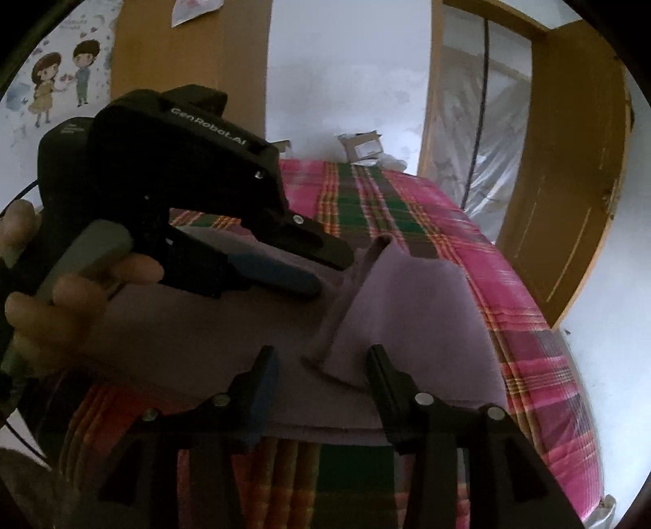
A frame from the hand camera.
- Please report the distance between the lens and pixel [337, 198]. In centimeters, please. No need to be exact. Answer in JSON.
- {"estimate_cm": 38}
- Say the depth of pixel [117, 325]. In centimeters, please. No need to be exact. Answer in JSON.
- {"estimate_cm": 14}
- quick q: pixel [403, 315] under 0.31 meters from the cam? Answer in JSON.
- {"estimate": true}
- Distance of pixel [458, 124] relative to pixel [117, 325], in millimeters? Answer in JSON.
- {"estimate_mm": 1959}
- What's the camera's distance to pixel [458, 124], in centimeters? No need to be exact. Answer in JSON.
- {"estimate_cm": 128}
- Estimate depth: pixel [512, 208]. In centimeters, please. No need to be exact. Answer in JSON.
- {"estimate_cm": 141}
